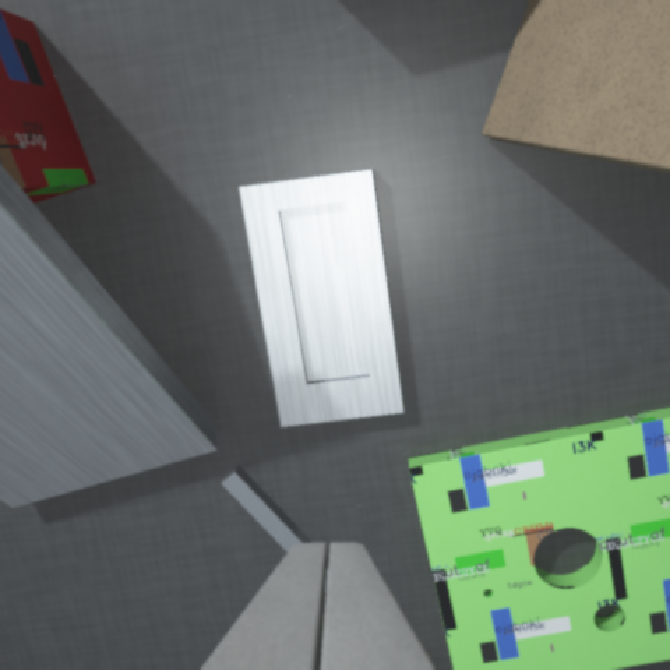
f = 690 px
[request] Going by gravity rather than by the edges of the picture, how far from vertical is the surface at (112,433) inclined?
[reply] About 54 deg.
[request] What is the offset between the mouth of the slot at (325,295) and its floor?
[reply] About 0.4 cm.
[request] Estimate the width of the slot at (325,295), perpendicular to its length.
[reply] About 2.8 cm.
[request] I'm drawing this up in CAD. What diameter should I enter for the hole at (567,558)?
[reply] About 3.1 cm.
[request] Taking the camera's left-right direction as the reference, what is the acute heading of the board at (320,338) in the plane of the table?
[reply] About 82 deg.
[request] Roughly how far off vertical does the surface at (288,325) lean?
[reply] About 89 deg.
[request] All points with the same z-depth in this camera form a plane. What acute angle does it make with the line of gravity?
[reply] About 75 deg.
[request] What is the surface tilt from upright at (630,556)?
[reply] About 90 deg.
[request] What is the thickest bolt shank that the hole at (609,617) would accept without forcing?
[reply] About 1.4 cm.
